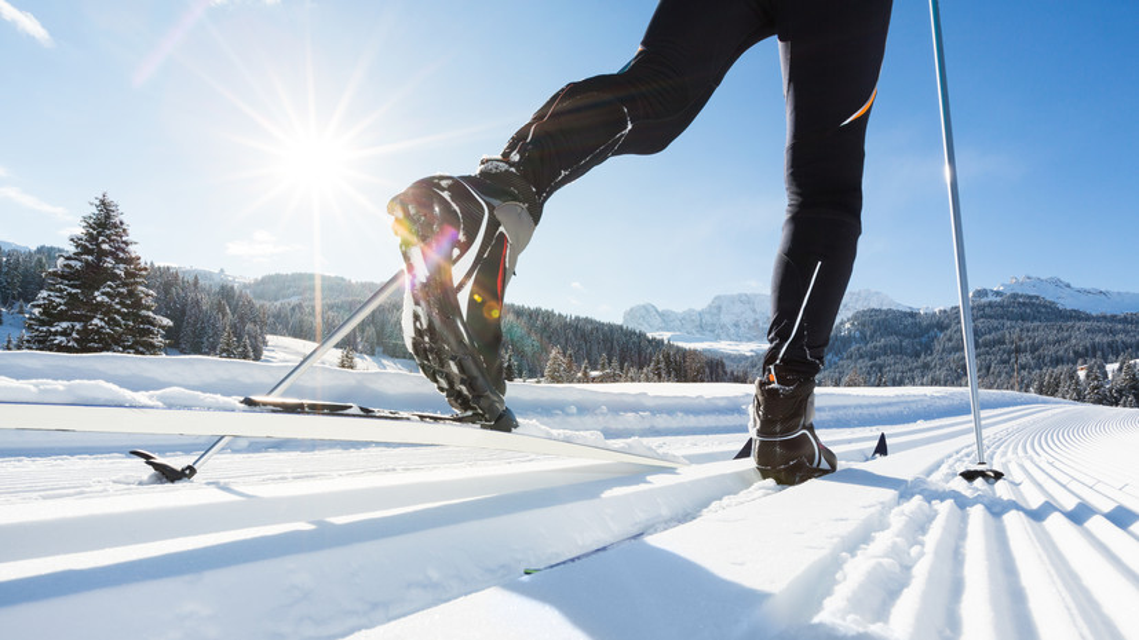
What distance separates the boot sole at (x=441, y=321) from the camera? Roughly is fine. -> ~70cm
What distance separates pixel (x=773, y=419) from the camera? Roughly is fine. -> ~90cm
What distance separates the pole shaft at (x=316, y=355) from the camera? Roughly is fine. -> ~99cm
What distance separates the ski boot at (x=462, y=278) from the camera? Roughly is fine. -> ~72cm
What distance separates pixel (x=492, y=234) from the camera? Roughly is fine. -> ~73cm
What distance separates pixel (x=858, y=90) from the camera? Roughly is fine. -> ~89cm
